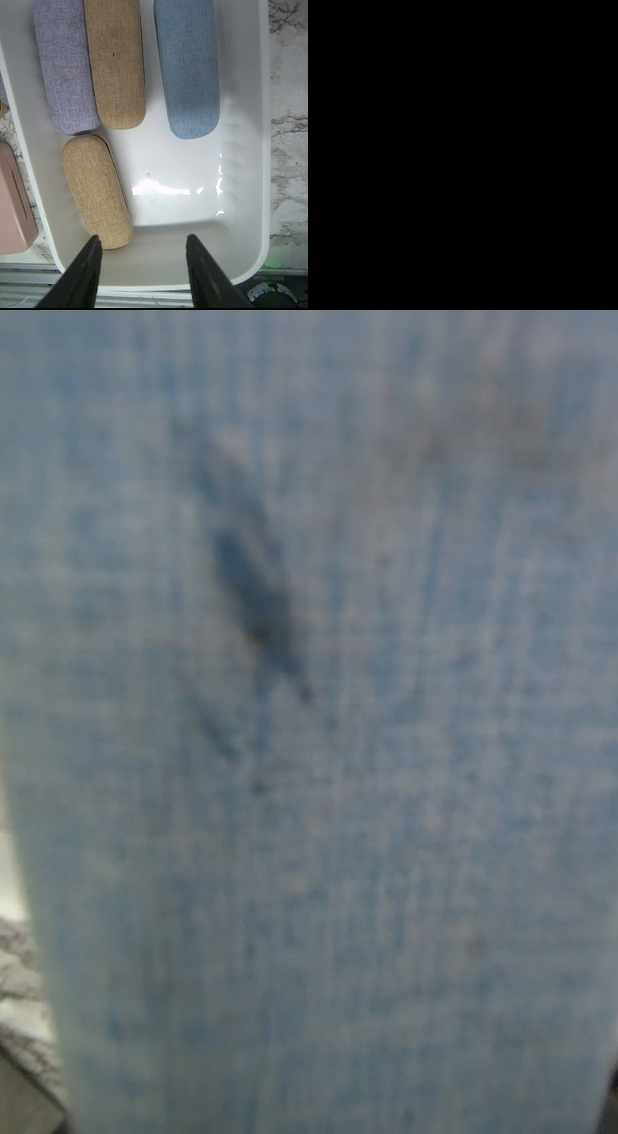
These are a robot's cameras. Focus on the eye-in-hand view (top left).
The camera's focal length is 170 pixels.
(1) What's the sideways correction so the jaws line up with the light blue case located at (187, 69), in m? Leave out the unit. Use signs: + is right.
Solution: 0.045
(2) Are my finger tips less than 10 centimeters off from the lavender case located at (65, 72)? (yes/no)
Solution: No.
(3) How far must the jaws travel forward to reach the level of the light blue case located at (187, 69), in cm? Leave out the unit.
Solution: 14.3
